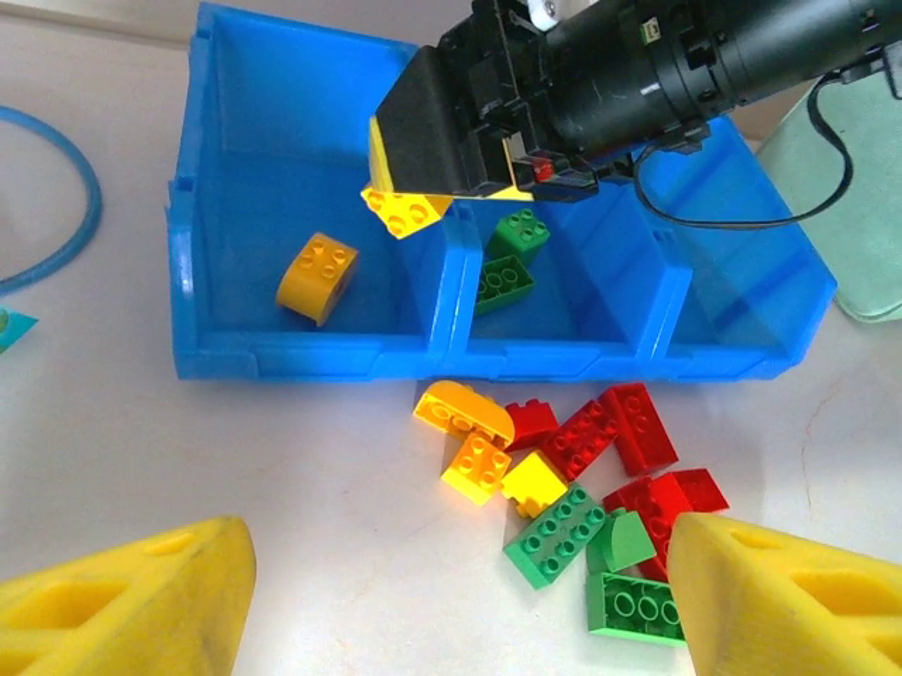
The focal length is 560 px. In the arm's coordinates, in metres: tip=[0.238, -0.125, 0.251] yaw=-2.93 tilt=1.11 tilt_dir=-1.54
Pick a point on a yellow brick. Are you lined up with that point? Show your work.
Yellow brick: at (400, 210)
Going straight down, the gripper lands at: (305, 673)
Gap right in the picture ≈ 0.003 m
Gap up in the picture ≈ 0.184 m
Picture right, in the arm's axes = (cos(yaw), sin(yaw)) = (cos(-2.93), sin(-2.93)) = (-0.978, -0.210)
Picture up, in the arm's axes = (-sin(yaw), cos(yaw)) = (0.210, -0.978)
Move = gap right × picture right + gap up × picture up = 0.003 × (-0.978, -0.210) + 0.184 × (0.210, -0.978) = (0.036, -0.181) m
Target = tip + move = (0.238, -0.125) + (0.036, -0.181) = (0.274, -0.306) m
Length of the move = √(0.036² + (-0.181)²) = 0.185 m
Lined up (within 0.02 m)? 0.185 ≥ 0.02, so no
